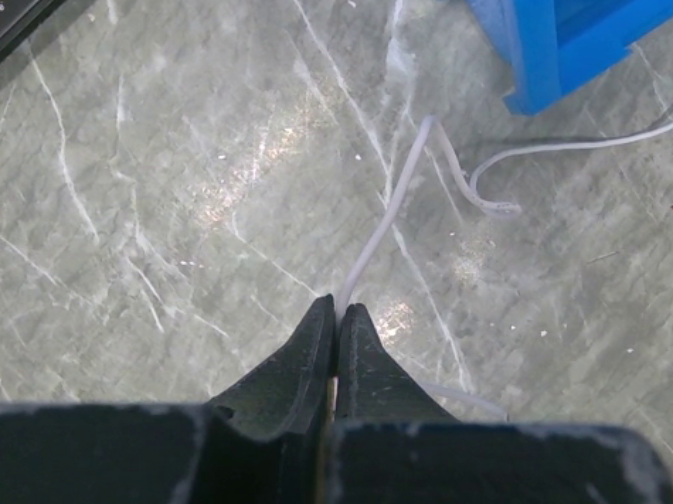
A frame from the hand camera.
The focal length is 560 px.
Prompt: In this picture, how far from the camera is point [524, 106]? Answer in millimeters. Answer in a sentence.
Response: The z-distance from the camera to point [524, 106] is 196 millimeters.

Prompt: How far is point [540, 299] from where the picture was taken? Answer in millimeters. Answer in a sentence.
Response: Point [540, 299] is at a depth of 267 millimeters.

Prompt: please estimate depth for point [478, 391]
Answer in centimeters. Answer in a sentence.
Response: The depth of point [478, 391] is 28.2 centimeters.

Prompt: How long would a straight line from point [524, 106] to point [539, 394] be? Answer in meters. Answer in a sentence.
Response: Going straight from point [524, 106] to point [539, 394] covers 0.155 meters.

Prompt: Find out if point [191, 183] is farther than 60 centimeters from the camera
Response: no

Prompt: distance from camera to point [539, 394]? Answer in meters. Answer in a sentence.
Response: The distance between the lens and point [539, 394] is 0.279 meters.

